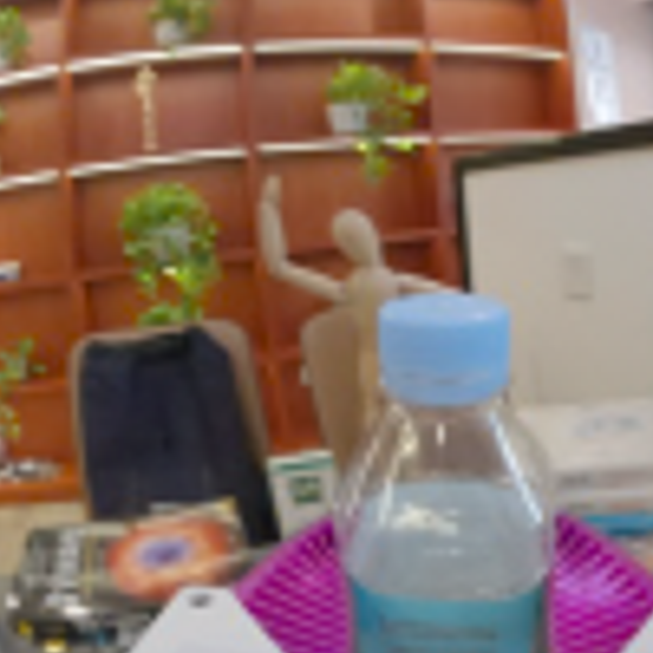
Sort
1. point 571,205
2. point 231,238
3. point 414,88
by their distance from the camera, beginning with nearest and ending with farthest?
point 571,205 → point 414,88 → point 231,238

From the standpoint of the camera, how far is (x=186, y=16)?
2076 millimetres

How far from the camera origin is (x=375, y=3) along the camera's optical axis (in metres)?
2.38

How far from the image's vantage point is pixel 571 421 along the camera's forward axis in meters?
0.55

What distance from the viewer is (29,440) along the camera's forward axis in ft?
7.74

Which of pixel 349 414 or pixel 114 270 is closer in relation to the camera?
pixel 349 414

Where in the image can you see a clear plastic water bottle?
(447, 551)

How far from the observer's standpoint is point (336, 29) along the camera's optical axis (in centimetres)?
237.0

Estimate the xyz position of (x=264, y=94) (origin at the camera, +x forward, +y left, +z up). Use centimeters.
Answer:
(234.3, 30.3, 99.4)

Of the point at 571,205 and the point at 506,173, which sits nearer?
the point at 571,205

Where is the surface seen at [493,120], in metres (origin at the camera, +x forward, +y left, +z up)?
(2.552, -0.783, 0.997)

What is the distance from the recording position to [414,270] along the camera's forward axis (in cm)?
262.4

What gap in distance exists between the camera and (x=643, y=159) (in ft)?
2.50

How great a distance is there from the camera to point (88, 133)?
2.23 metres

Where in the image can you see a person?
[368, 310]

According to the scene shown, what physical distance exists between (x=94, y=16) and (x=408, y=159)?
162.6 centimetres

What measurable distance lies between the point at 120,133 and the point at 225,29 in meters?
0.64

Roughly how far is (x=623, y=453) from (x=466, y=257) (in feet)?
3.30

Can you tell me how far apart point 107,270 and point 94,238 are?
16.8cm
